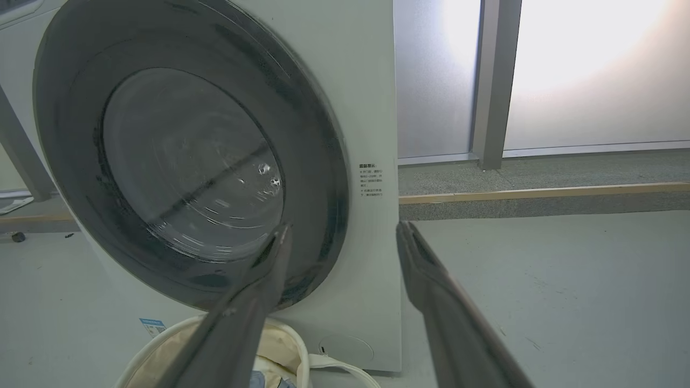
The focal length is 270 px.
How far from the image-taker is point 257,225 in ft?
1.451

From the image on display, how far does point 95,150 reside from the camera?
1.315 feet

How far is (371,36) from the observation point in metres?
0.283

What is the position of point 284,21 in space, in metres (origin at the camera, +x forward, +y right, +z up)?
(0.290, -0.064, 0.187)

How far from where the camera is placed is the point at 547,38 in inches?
40.10

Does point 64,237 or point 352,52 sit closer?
point 352,52

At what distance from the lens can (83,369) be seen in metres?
0.620

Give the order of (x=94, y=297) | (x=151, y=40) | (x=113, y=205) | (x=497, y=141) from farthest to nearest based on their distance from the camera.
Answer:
(x=497, y=141)
(x=94, y=297)
(x=113, y=205)
(x=151, y=40)

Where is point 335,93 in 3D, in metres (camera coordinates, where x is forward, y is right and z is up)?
(0.314, -0.009, 0.116)

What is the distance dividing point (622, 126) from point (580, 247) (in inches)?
28.51

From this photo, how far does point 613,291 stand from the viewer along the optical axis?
2.193 feet

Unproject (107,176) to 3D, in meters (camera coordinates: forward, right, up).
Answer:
(0.421, -0.382, 0.025)

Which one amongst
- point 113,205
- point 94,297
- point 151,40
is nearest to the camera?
point 151,40

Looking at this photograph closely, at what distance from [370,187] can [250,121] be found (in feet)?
0.594

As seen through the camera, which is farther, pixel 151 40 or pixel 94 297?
pixel 94 297

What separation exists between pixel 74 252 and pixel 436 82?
1830 millimetres

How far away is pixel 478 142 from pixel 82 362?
155.1cm

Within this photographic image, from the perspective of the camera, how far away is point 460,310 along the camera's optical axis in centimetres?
6.9

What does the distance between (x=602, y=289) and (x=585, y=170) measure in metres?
0.597

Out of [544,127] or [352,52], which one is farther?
[544,127]

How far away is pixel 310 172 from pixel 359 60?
0.460 feet

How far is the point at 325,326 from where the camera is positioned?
48.8cm

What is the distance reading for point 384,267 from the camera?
1.345 feet
